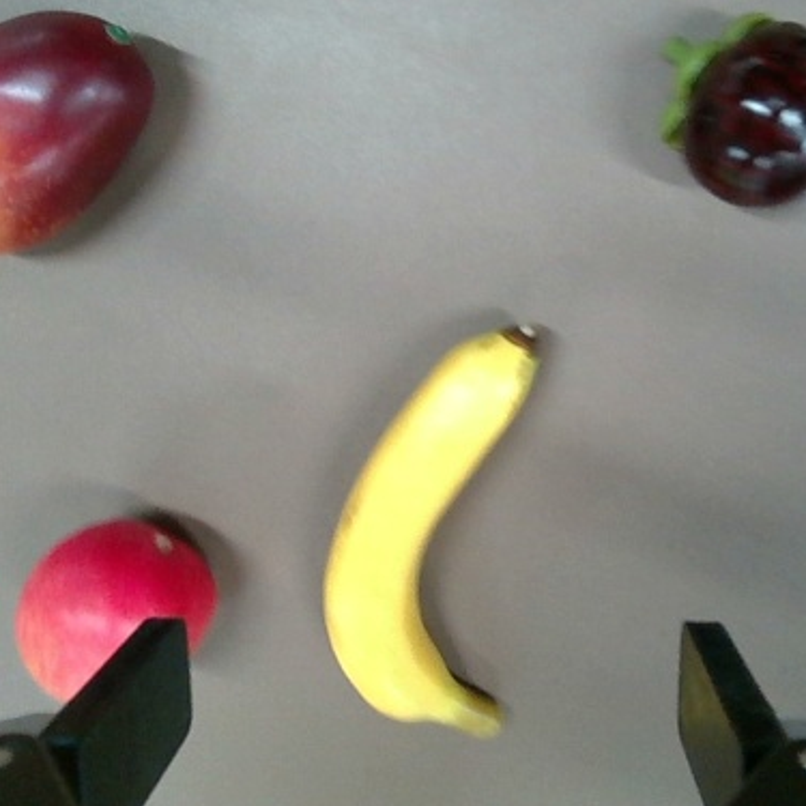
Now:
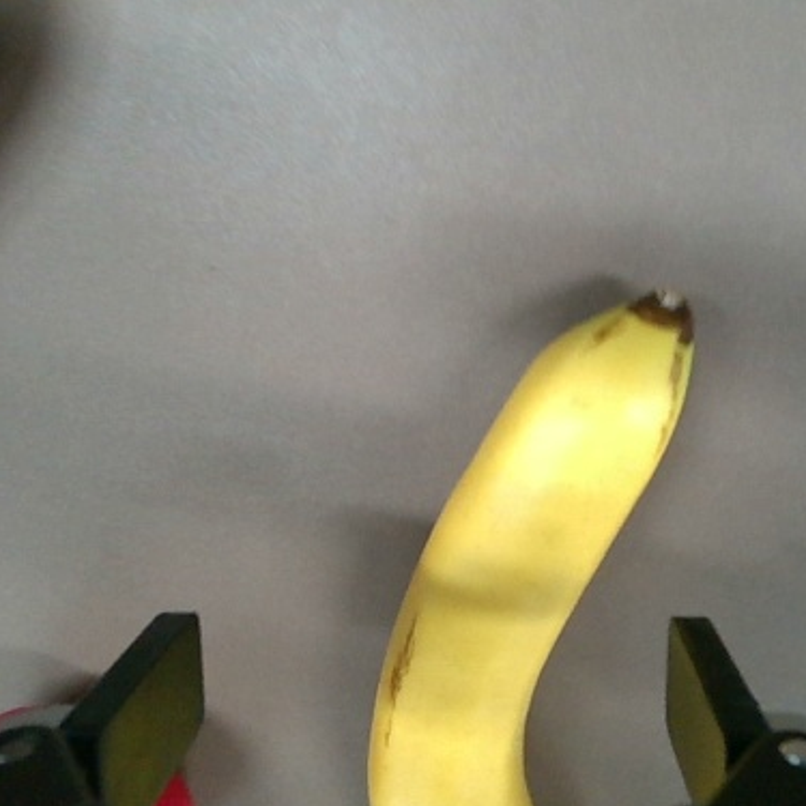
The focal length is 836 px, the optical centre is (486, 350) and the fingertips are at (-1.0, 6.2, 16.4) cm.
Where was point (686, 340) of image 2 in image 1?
[532, 354]
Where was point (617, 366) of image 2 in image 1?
[492, 365]
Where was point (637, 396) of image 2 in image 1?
[500, 382]
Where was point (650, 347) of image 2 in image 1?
[510, 356]
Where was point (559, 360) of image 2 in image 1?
[461, 356]
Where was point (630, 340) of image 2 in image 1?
[500, 351]
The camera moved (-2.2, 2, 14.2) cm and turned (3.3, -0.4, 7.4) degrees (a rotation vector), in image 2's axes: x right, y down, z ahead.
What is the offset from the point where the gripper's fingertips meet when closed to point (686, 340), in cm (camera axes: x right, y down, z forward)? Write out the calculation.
In image 1: (532, 354)
Lens distortion: small
Without the rotation = (532, 354) rotated by (-3.3, 0.4, -7.4) degrees = (541, 396)
Disparity in x = 541 - 686 = -145 px
Pixels from centre = 541 - 486 = 55 px
Depth = (focal length * move right - pixels from centre * move ahead) / disparity = (836 * (-2.2) - 55 * 14.2) / (-145) = (-1839.2 - 781) / (-145) = -2620.2 / (-145) = 18.1 cm
Right of the camera = (x - centre x) * depth / focal length = (686 - 486) * 18.1 / 836 = 4.3 cm
Down from the camera = (y - centre y) * depth / focal length = (340 - 350) * 18.1 / 836 = -0.2 cm
Offset = (right, down, depth) - fingertips = (4.3, -0.2, 18.1) - (-1.0, 6.2, 16.4) = (5.3, -6.4, 1.7) cm
Would the fingertips close on that exact spot? no
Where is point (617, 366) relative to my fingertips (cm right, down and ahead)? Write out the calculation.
In image 1: (492, 365)
Lens distortion: small
Without the rotation = (492, 365) rotated by (-3.3, 0.4, -7.4) degrees = (503, 412)
Disparity in x = 503 - 617 = -114 px
Pixels from centre = 503 - 486 = 17 px
Depth = (focal length * move right - pixels from centre * move ahead) / disparity = (836 * (-2.2) - 17 * 14.2) / (-114) = (-1839.2 - 241.4) / (-114) = -2080.6 / (-114) = 18.3 cm
Right of the camera = (x - centre x) * depth / focal length = (617 - 486) * 18.3 / 836 = 2.9 cm
Down from the camera = (y - centre y) * depth / focal length = (366 - 350) * 18.3 / 836 = 0.4 cm
Offset = (right, down, depth) - fingertips = (2.9, 0.4, 18.3) - (-1.0, 6.2, 16.4) = (3.9, -5.8, 1.9) cm
Would the fingertips close on that exact spot? no
